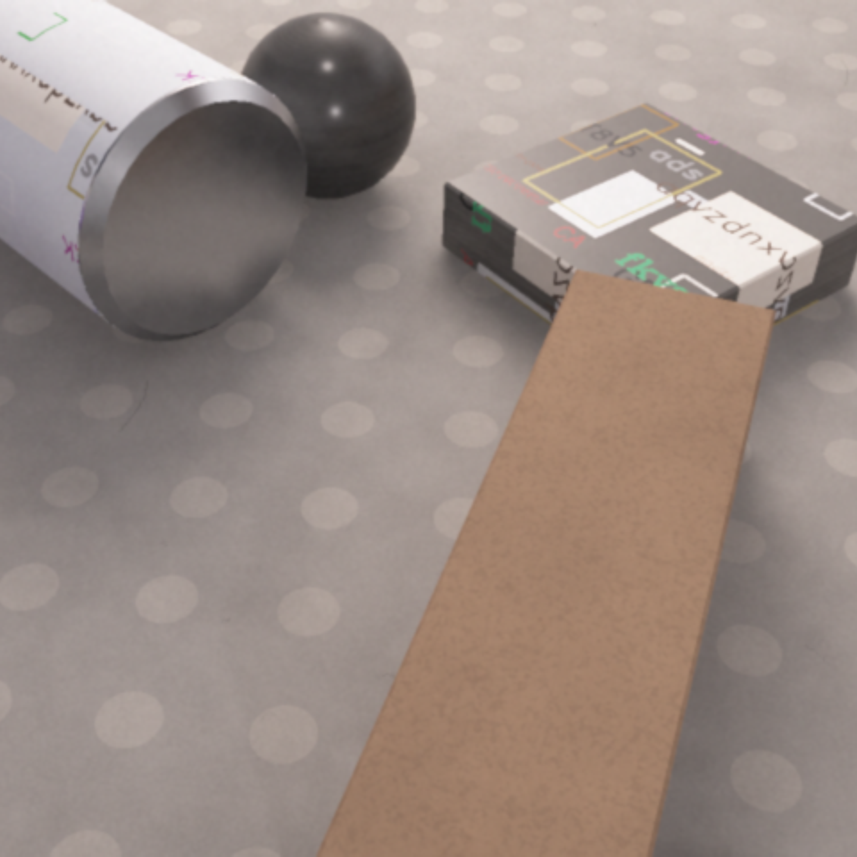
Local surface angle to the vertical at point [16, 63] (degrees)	60
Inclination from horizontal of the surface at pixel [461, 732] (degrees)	0
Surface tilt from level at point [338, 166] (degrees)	79
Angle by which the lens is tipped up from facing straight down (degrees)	48
